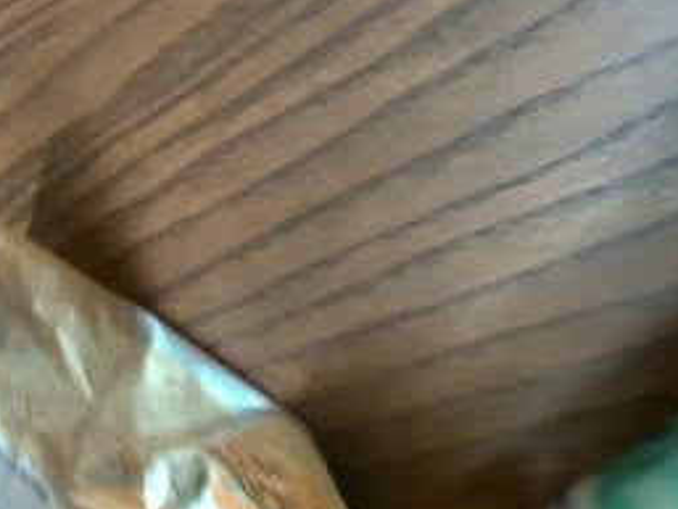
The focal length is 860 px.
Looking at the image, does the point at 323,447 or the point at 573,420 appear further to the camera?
the point at 323,447

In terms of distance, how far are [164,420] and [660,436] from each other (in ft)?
0.284

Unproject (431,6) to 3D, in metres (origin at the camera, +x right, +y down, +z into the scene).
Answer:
(0.016, -0.043, 0.149)

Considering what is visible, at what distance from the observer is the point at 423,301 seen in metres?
0.158

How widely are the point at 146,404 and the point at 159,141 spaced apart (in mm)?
56

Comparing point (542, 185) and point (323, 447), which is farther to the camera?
point (323, 447)

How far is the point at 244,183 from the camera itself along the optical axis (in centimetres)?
17.1

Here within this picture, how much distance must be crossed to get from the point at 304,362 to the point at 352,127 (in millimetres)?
48

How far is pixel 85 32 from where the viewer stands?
7.19 inches

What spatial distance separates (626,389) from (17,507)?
4.15 inches

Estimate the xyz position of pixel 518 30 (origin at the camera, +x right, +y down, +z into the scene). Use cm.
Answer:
(2.9, -3.7, 14.3)

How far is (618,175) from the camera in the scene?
5.48 inches

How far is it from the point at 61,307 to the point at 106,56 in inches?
2.28

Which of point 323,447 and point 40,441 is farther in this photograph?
point 323,447

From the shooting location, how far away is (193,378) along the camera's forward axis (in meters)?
0.167

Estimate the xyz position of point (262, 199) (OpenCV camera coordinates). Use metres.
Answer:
(-0.015, -0.011, 0.169)

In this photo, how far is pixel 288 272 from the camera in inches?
6.68

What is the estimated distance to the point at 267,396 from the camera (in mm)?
175

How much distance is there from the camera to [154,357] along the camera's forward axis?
16.5 centimetres

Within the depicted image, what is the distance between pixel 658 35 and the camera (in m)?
0.133

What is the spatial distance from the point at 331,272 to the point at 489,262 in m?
0.031
